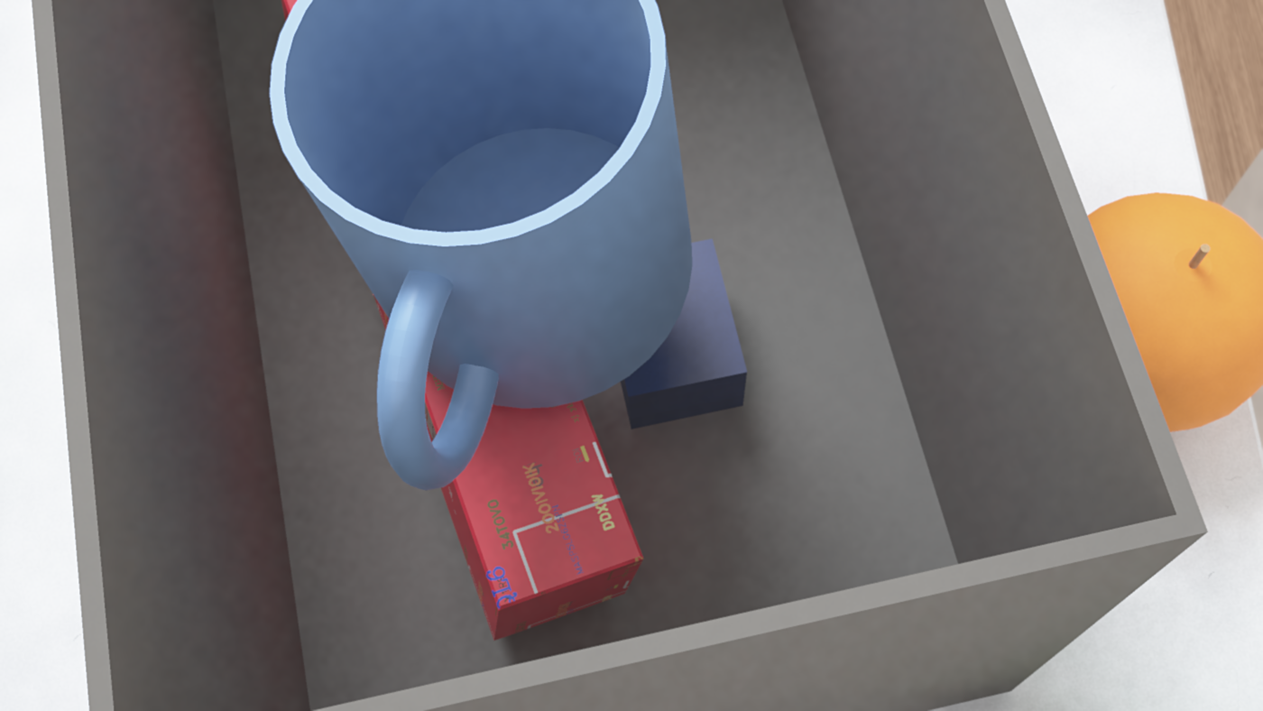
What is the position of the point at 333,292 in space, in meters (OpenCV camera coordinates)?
(-0.095, -0.020, 0.474)

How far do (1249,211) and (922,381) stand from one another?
61.0 cm

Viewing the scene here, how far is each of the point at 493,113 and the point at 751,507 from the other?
0.139 meters

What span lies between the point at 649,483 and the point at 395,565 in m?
0.079

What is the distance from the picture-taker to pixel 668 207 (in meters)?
0.337

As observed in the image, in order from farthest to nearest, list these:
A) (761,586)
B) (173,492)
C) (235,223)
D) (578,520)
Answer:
(235,223)
(761,586)
(578,520)
(173,492)

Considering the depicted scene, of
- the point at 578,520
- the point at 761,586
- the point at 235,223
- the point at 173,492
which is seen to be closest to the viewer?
the point at 173,492

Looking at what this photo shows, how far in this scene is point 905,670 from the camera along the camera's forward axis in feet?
1.122

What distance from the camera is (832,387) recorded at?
1.501 ft

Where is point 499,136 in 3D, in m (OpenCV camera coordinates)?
(-0.036, -0.060, 0.409)

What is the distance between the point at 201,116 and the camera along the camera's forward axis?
0.453 m

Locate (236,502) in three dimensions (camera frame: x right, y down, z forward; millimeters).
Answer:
(-103, 38, 389)

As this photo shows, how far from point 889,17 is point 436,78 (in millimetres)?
117

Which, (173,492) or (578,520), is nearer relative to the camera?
(173,492)

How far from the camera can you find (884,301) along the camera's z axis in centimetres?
45.7

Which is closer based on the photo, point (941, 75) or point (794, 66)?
point (941, 75)

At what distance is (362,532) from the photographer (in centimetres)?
44.4

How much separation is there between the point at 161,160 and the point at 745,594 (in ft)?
0.662

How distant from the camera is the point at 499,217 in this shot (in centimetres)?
40.0

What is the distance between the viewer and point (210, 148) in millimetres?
457

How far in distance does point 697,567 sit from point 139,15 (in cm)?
21.8

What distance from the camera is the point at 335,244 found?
481 mm
